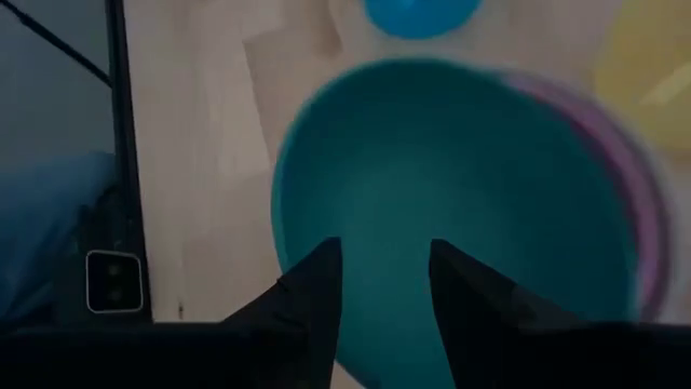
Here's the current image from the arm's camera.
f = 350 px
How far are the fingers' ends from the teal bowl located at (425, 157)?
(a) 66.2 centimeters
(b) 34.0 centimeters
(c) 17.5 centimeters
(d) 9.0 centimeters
(d) 9.0 centimeters
